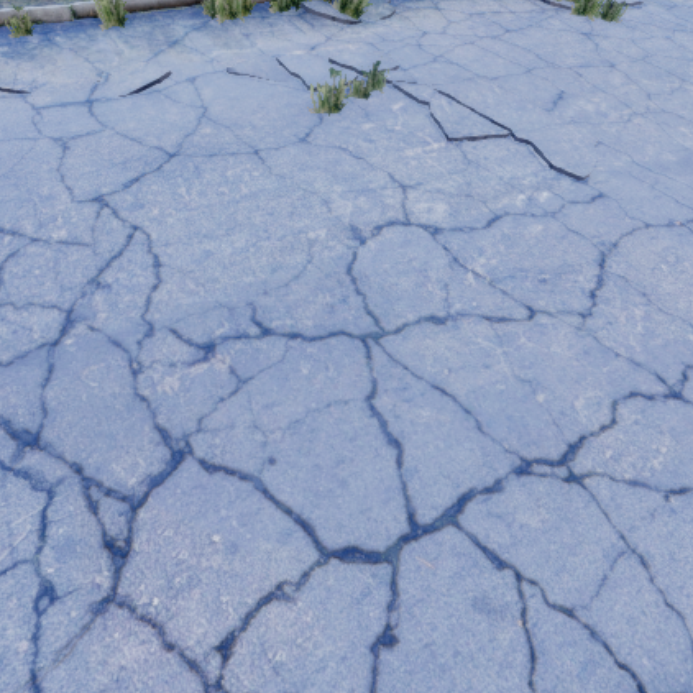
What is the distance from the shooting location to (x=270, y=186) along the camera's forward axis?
11.7ft

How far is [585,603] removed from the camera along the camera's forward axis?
2.10 meters

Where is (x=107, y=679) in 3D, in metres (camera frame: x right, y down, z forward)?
(-0.78, 1.07, 1.82)

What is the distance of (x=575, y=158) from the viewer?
13.3 feet

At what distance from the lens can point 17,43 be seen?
4.68 metres

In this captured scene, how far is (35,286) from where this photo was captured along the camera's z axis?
2.83 metres

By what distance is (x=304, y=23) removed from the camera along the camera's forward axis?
5530mm

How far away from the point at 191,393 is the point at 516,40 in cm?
556

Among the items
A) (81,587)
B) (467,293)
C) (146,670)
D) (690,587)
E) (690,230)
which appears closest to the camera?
(146,670)

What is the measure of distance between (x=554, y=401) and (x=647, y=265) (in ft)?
4.59

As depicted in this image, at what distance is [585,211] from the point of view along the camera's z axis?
12.1 feet

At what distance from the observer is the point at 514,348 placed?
2.84 meters

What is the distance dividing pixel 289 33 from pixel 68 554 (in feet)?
17.4

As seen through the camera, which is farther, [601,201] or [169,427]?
[601,201]

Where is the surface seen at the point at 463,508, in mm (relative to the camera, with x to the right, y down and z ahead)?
(486, 659, 2281)

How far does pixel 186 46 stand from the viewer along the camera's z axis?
16.1 ft

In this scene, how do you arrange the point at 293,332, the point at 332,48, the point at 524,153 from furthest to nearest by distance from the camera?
the point at 332,48, the point at 524,153, the point at 293,332

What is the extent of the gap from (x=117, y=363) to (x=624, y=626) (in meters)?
2.39

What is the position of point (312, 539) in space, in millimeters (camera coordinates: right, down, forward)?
(-135, 744, 2148)

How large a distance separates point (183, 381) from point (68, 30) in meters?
4.62

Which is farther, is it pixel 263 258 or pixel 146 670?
pixel 263 258

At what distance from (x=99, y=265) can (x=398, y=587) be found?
2.30 m

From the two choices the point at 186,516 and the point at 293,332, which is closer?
the point at 186,516
